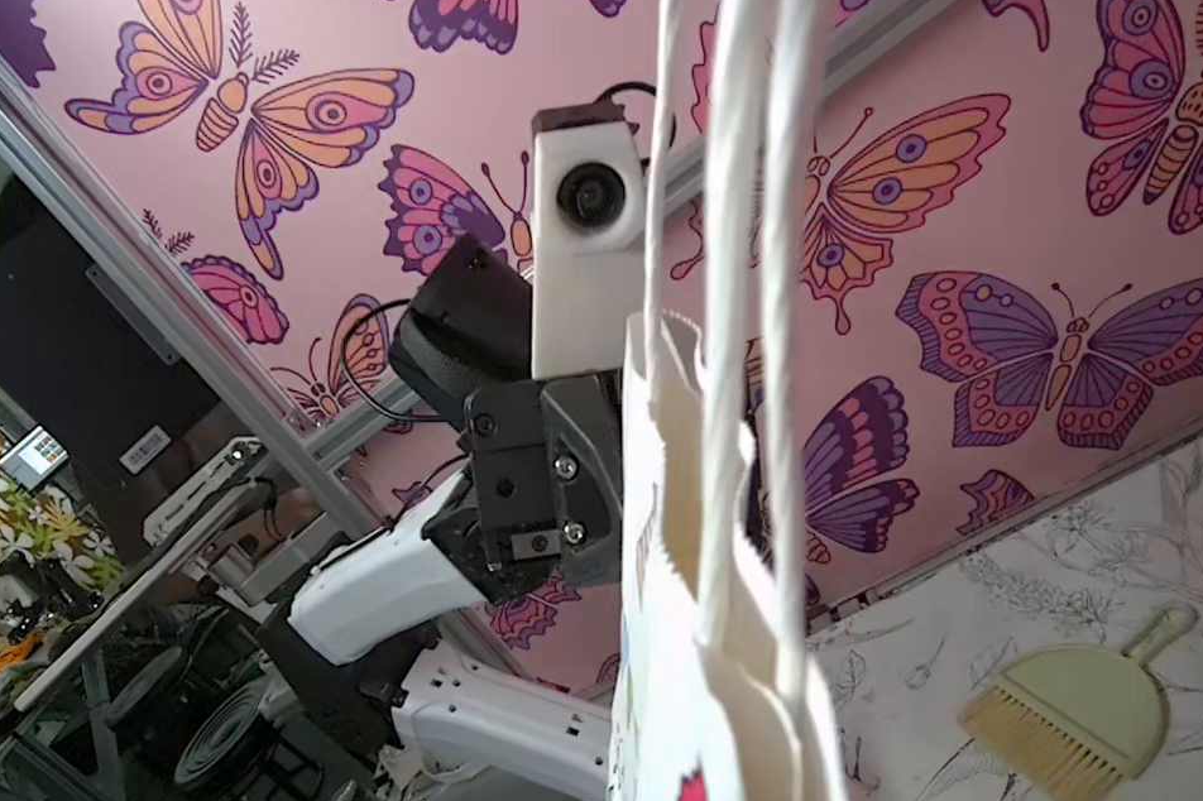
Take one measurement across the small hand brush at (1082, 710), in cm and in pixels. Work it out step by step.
Actual size: about 15.8 cm
Edge pixels: (1018, 775), (1184, 609)
Size in the image = sqrt((1184 - 1018)^2 + (775 - 609)^2) = 235 px
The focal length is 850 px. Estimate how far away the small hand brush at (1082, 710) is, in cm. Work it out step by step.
Distance = focal length * actual size / size in the image = 850 * 15.8 / 235 = 57.1 cm
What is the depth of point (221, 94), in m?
0.678
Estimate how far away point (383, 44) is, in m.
0.655
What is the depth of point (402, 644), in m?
0.583
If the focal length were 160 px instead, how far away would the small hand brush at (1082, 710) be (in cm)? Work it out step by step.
Distance = focal length * actual size / size in the image = 160 * 15.8 / 235 = 10.8 cm
